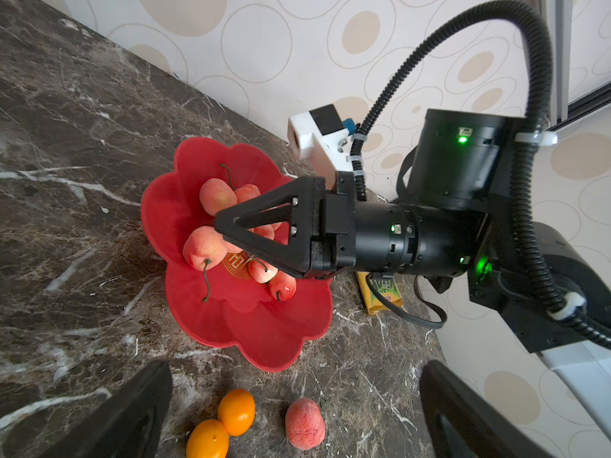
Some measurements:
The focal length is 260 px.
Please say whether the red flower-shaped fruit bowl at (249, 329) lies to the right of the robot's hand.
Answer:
Nope.
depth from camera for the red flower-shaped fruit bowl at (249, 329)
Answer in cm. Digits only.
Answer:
27.4
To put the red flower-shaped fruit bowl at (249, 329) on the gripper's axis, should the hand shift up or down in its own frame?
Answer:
down
